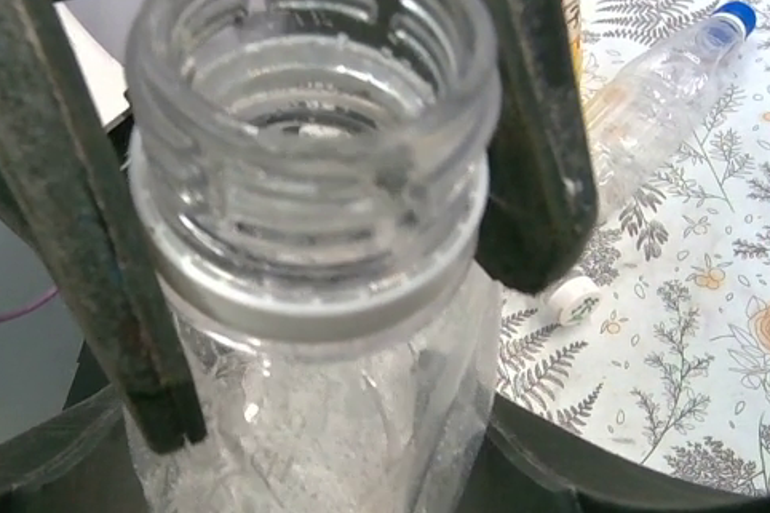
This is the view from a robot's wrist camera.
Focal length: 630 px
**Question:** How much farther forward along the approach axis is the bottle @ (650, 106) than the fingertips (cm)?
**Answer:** 30.5 cm

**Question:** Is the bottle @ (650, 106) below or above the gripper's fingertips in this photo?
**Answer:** above

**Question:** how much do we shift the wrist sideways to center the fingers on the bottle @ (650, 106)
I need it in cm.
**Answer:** 24.9 cm right

